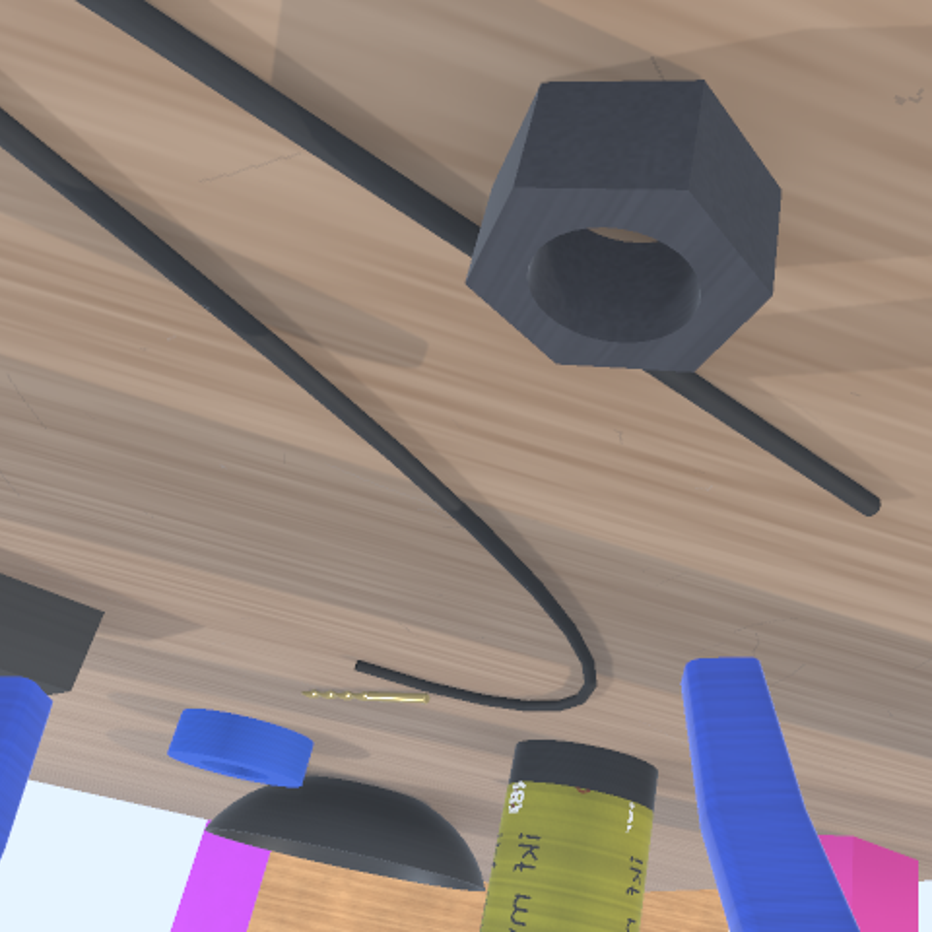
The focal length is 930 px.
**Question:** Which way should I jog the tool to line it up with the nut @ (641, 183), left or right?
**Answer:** Going by the photo, right.

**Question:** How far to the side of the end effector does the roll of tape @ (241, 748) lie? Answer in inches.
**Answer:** Roughly 4.0 inches to the left.

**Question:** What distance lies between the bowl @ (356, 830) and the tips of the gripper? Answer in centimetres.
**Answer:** 39.5 centimetres away.

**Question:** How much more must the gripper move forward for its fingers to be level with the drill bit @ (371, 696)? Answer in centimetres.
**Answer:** The drill bit @ (371, 696): 8.5 centimetres.

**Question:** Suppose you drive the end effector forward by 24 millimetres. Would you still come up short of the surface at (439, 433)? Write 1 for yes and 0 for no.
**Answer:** 1

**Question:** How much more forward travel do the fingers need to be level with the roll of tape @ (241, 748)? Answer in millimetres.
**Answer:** About 107 millimetres, forward only.

